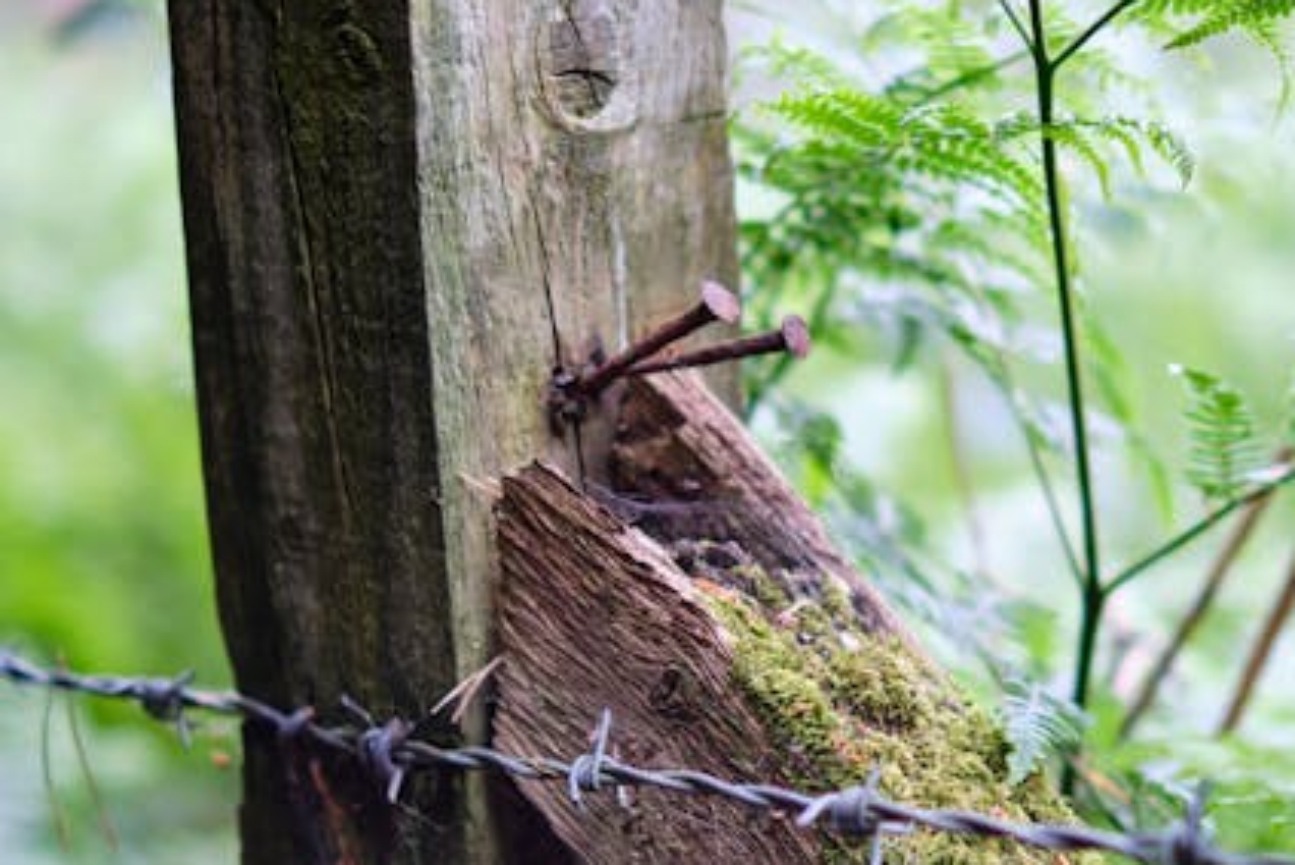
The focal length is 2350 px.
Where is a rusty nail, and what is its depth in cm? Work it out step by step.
Location: (658, 340)
Opposite edges: (566, 389), (731, 294)
Size in pixels = √((731 − 566)² + (389 − 294)²) = 190 px
Physical size ≈ 4.8 cm
Depth = focal length × physical size / size in pixels = 2350 × 4.8 / 190 = 59.4 cm
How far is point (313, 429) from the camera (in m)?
0.621
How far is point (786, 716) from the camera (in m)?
0.583
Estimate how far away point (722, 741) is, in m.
0.591
